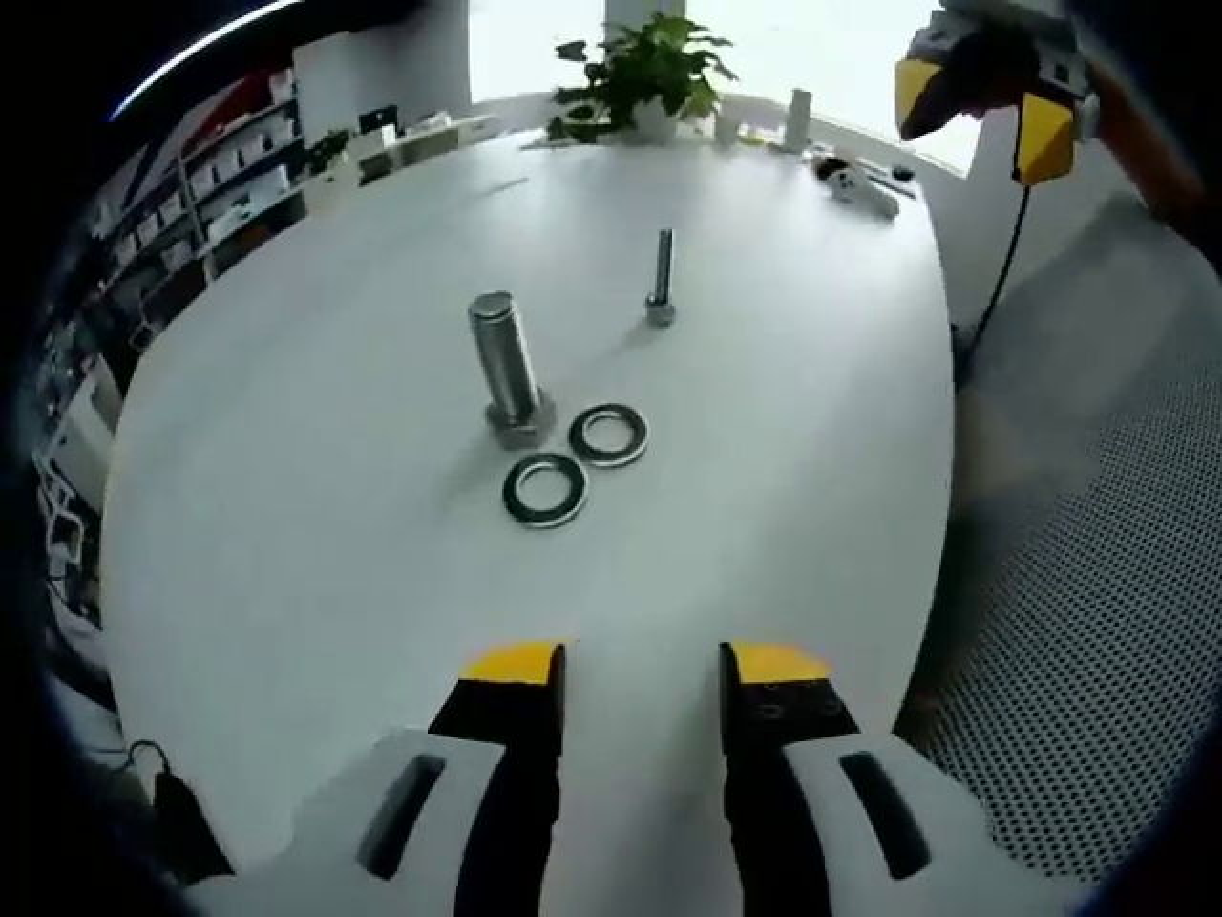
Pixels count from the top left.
For the washer at (596, 457), is its width over 20mm? -> yes
